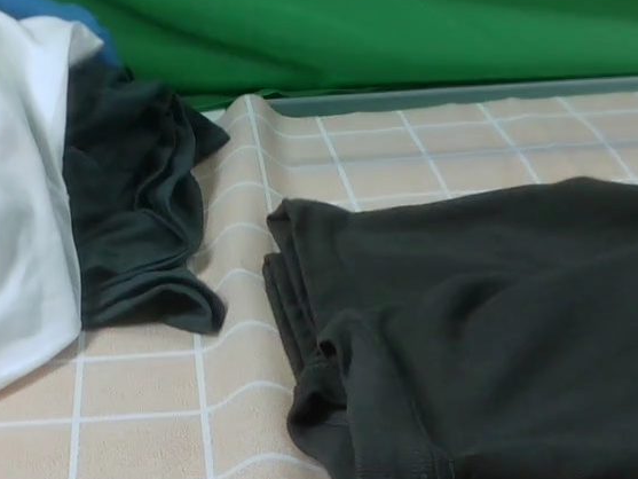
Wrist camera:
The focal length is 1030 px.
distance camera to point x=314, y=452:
13.6 inches.
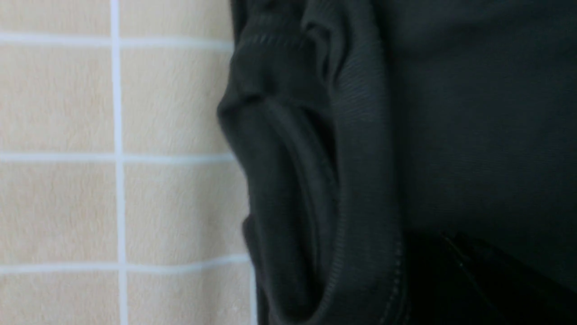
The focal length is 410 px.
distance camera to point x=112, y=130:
5.2 inches.
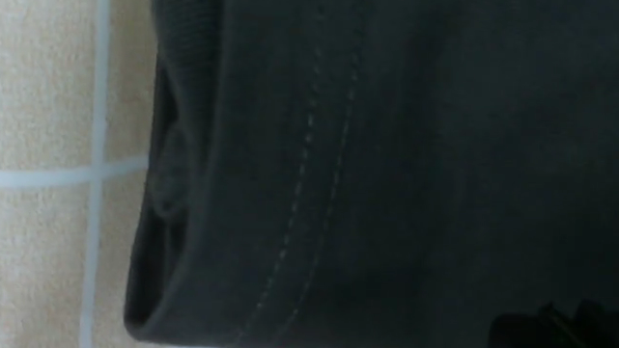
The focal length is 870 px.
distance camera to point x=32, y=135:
5.7 inches.
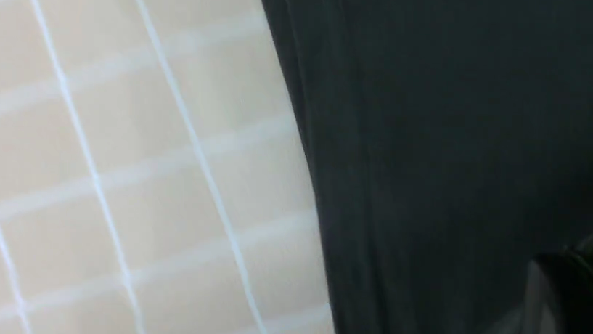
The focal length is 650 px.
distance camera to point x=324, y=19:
9.4 inches.
